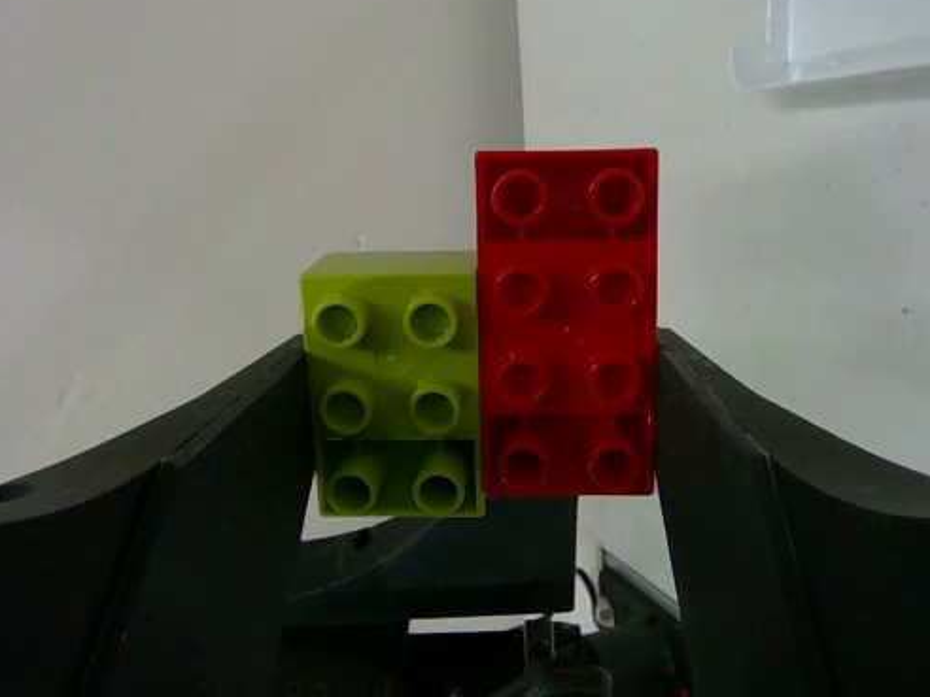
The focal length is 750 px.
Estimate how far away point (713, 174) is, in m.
0.463
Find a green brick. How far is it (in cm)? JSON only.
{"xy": [388, 318], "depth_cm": 12.9}
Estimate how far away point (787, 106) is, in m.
0.397
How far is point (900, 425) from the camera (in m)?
0.336
